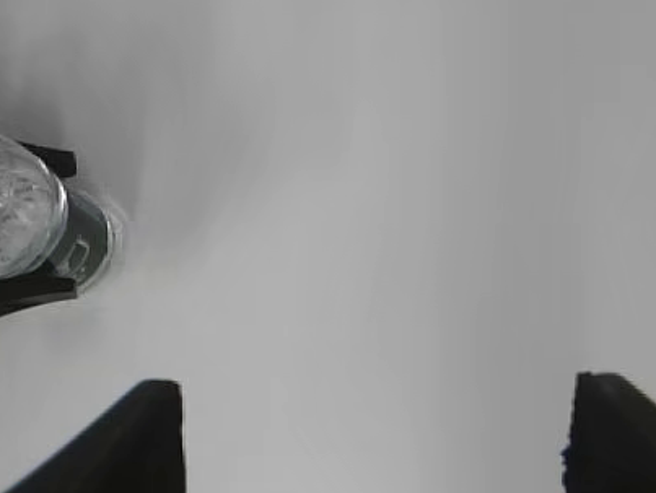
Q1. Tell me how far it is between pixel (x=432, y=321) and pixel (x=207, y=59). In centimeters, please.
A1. about 18.7 cm

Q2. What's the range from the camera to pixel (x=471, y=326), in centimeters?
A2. about 40.5 cm

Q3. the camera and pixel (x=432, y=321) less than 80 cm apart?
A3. yes

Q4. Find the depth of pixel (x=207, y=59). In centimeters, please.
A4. about 44.4 cm

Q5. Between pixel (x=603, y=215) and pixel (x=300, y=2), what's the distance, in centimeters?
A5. about 20.1 cm

